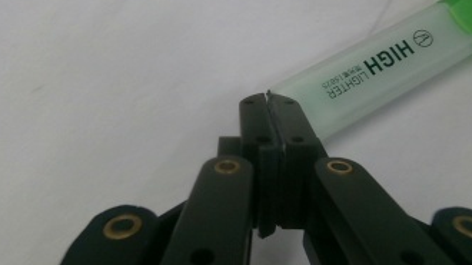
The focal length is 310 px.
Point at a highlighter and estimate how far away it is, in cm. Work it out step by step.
Pixel: (348, 85)
Edges: (400, 22), (429, 78)
Apparent size = √((429 − 400)² + (78 − 22)²) = 63 px
True size ≈ 2.4 cm
Distance from the camera = focal length × true size ÷ apparent size = 310 × 2.4 ÷ 63 = 11.8 cm
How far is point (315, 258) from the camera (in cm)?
8.3
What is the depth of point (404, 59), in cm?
11.5
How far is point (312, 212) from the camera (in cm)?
8.3
